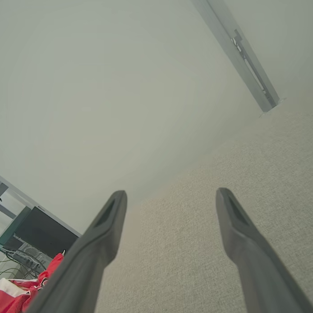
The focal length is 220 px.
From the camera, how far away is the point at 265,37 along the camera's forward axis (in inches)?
26.35

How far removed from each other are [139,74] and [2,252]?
1644mm

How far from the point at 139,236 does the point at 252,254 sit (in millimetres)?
378

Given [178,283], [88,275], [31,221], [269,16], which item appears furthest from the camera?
[31,221]

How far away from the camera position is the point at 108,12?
68.4 cm

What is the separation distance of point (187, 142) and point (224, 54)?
306 mm

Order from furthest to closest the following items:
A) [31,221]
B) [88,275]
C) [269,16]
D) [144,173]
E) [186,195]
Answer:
1. [31,221]
2. [144,173]
3. [269,16]
4. [186,195]
5. [88,275]

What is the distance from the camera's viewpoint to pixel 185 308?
0.784ft

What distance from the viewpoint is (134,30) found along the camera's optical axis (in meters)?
0.695

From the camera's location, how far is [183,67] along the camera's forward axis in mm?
725

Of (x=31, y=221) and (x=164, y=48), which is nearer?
(x=164, y=48)

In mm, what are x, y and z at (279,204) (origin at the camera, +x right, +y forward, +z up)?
(148, 254, -57)

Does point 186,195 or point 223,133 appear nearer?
point 186,195

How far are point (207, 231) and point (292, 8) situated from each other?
0.693 metres

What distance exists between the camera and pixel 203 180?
419 mm

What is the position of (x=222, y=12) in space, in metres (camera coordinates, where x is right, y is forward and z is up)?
(0.190, 0.654, 0.409)

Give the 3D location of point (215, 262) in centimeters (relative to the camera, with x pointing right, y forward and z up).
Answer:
(7.0, 25.5, -12.7)

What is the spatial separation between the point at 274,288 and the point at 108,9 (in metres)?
0.792

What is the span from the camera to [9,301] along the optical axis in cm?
52.6

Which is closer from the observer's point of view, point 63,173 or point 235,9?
point 235,9

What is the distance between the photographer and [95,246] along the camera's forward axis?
0.075 meters

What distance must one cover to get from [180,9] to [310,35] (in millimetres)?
393

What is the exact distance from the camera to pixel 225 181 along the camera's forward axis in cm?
36.4
